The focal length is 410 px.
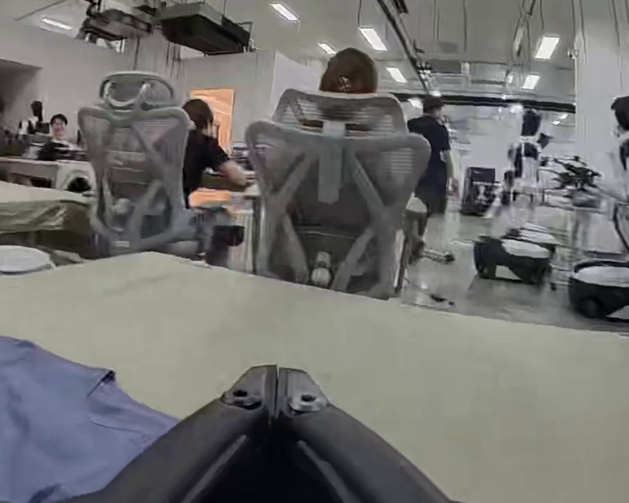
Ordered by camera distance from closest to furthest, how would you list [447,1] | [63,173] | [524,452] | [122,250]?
[524,452], [122,250], [63,173], [447,1]

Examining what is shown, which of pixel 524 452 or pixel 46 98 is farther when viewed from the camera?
pixel 46 98

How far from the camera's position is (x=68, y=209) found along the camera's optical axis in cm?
179.1

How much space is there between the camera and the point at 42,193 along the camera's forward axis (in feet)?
6.097

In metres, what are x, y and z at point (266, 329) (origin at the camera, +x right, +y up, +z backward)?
(-0.094, -0.159, -0.823)

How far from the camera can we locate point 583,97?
4.625 metres

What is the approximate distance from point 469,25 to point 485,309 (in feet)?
21.949

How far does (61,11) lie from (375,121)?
24.524 ft

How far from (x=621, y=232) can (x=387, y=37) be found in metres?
6.237

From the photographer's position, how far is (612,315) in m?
2.281

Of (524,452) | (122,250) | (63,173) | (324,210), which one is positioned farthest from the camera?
(63,173)

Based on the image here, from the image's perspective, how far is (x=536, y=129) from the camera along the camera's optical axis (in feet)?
10.662

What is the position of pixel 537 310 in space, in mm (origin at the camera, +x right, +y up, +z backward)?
(1529, -445, -2567)

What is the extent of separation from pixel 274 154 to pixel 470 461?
0.862 m

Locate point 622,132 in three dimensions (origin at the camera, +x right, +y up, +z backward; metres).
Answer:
(2.171, 0.736, -2.273)

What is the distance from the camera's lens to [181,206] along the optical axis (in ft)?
5.343

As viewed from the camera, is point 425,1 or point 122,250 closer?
point 122,250

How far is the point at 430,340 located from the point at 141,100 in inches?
49.71

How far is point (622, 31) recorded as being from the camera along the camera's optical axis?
13.253 feet

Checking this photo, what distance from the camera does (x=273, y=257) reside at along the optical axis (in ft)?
4.201

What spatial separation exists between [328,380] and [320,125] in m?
0.655

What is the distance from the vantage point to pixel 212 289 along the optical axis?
3.399 feet

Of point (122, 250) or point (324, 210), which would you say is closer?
point (324, 210)
